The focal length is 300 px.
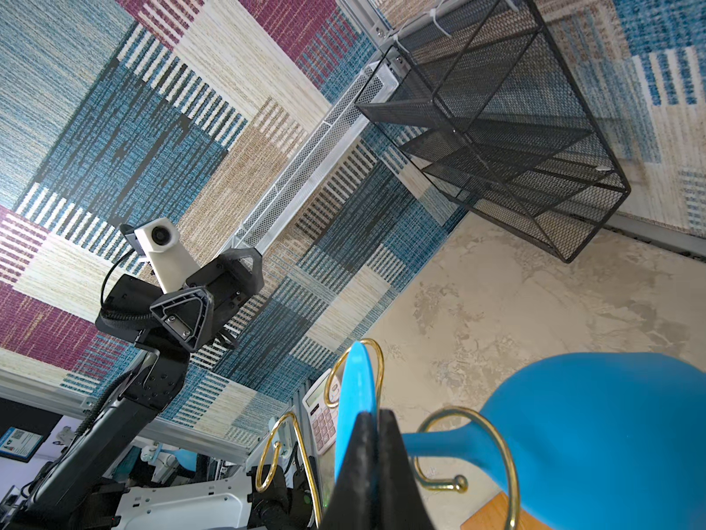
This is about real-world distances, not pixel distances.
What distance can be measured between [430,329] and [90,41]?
77.7 cm

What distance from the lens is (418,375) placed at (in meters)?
0.595

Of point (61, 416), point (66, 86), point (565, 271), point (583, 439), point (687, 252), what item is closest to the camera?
point (583, 439)

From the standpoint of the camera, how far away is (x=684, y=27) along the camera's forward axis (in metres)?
0.228

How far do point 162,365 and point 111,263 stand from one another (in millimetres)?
368

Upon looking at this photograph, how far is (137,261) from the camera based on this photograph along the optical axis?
67.6 centimetres

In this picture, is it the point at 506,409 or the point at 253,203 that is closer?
the point at 506,409

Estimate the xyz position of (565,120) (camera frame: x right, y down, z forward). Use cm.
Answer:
(29.4, -18.7, 38.7)

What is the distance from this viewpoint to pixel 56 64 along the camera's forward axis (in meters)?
0.529

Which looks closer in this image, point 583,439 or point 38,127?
point 583,439

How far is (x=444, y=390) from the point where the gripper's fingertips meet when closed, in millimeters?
496

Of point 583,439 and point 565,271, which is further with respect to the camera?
point 565,271

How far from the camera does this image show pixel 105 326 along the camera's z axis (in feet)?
1.351

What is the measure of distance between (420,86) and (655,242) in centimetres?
45.5

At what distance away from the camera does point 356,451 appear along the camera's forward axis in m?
0.076

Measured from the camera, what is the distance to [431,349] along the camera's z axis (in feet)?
1.985

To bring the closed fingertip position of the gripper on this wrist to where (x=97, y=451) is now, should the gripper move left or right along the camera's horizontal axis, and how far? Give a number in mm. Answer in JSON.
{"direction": "left", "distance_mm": 337}

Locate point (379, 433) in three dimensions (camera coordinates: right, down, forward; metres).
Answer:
(0.008, 0.043, 0.082)

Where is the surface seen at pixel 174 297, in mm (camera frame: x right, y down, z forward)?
(-184, 31, 327)

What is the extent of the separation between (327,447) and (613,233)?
680 mm

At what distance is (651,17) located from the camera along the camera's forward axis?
24.0cm

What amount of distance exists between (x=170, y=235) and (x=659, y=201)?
2.119 feet

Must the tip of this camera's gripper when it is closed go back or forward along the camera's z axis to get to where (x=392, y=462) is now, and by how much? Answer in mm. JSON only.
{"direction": "back", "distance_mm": 23}

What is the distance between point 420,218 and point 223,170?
47.9cm

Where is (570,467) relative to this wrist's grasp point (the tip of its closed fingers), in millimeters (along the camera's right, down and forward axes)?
(74, 20, 9)

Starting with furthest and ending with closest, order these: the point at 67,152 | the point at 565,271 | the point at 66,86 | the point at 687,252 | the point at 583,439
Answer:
the point at 67,152 → the point at 66,86 → the point at 565,271 → the point at 687,252 → the point at 583,439

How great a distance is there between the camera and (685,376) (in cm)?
12.4
